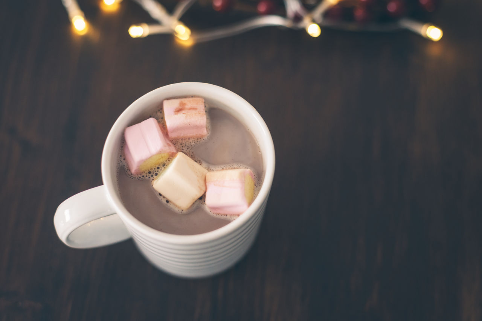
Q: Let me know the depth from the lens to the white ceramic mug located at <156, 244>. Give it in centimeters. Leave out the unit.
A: 28.3
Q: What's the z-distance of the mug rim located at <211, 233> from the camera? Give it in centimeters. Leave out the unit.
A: 27.4
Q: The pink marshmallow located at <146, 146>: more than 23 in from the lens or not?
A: Nope
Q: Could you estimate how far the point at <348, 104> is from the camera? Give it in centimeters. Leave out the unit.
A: 40.3
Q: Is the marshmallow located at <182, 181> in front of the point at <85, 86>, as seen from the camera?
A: Yep
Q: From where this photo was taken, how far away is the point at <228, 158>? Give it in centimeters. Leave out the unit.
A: 32.0
